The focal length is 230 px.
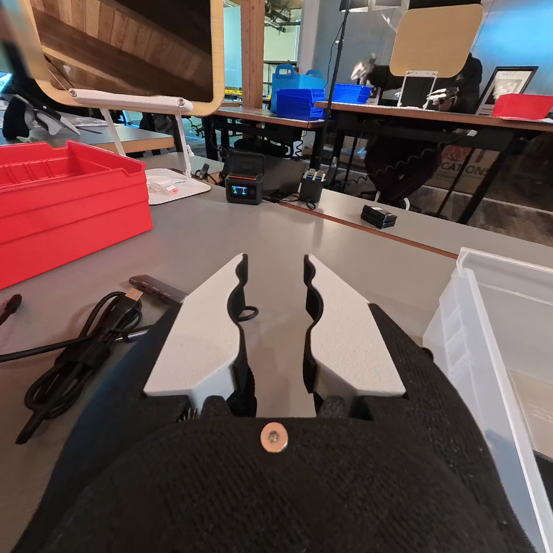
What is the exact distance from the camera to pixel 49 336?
8.52 inches

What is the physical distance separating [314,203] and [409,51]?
4.223 feet

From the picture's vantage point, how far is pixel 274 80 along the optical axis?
1.864 meters

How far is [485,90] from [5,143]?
277.4cm

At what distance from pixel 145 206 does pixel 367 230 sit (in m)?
0.386

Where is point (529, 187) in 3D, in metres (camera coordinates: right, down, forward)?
(3.013, -1.053, 2.760)

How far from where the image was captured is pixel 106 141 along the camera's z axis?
0.665 meters

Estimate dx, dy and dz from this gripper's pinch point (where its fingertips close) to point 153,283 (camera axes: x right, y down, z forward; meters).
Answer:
(-0.139, 0.022, 0.110)

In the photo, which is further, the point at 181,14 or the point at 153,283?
the point at 181,14

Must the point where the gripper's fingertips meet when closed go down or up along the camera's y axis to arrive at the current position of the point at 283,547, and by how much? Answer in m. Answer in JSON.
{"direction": "down", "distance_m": 0.057}

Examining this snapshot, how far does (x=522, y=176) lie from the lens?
274.8cm

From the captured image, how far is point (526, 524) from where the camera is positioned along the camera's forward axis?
2.93 inches

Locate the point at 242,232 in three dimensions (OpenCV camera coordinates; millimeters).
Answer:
(-58, -76, 401)

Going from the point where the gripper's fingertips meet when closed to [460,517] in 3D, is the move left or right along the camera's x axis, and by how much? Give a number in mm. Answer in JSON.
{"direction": "right", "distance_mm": 32}

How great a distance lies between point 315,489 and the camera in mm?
43

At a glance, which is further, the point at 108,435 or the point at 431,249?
the point at 431,249

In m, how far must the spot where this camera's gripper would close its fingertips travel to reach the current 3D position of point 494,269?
0.186

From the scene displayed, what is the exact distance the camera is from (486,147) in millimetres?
1197

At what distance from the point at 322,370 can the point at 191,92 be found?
558 mm

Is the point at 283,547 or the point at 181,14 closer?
the point at 283,547

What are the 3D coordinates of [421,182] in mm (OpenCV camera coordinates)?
(1140, -741, 1823)

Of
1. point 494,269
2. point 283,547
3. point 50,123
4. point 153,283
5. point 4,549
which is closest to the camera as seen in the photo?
point 283,547

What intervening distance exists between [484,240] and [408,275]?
23.7 cm

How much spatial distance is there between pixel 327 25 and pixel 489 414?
4.353m

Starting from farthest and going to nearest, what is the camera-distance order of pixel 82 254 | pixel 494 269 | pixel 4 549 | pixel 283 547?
pixel 82 254 > pixel 494 269 > pixel 4 549 > pixel 283 547

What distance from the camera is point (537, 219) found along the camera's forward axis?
256.9 cm

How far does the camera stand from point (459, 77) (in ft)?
4.951
